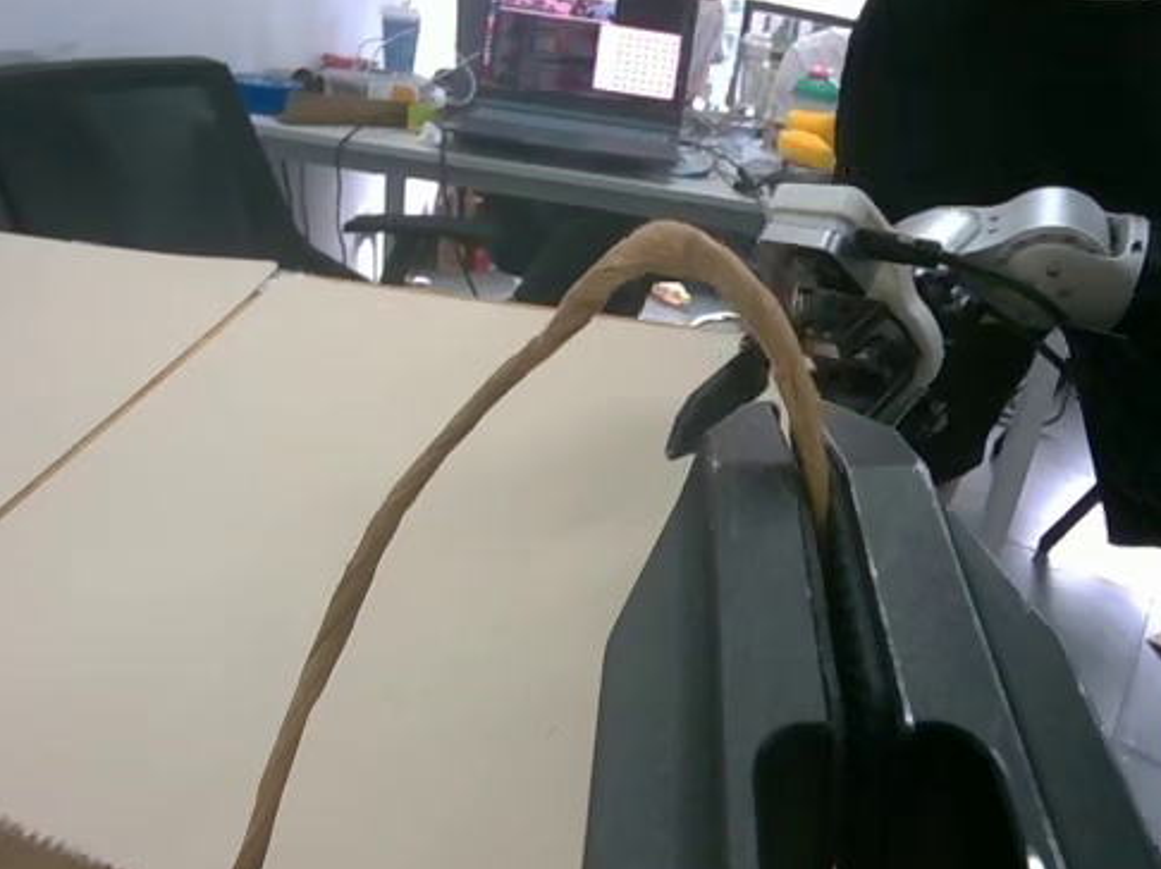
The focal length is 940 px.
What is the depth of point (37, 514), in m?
0.425
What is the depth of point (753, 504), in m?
0.073
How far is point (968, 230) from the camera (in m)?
0.390
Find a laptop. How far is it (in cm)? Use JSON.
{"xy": [584, 60], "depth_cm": 123.6}
